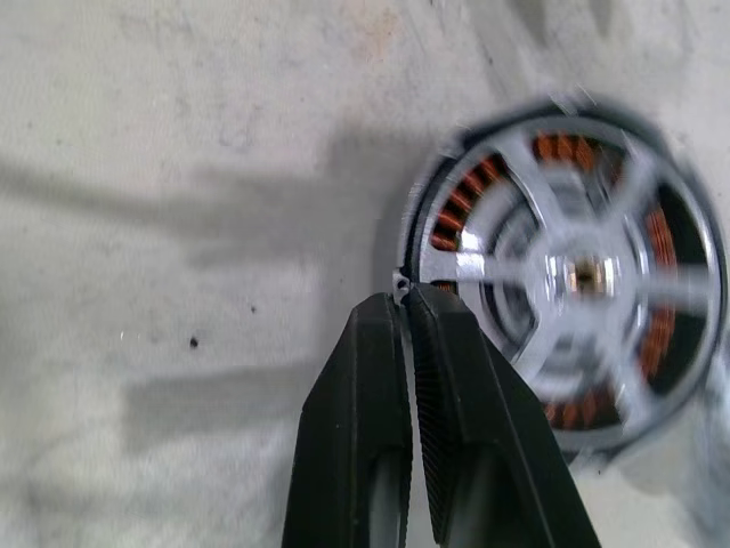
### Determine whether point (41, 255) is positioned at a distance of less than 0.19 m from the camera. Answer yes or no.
yes

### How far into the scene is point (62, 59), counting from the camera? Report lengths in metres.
0.10 m

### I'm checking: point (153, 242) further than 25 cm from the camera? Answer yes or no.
no

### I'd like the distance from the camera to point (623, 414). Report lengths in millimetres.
113 mm

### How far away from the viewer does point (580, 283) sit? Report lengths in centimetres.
11 cm

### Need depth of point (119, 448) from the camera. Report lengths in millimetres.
99 mm

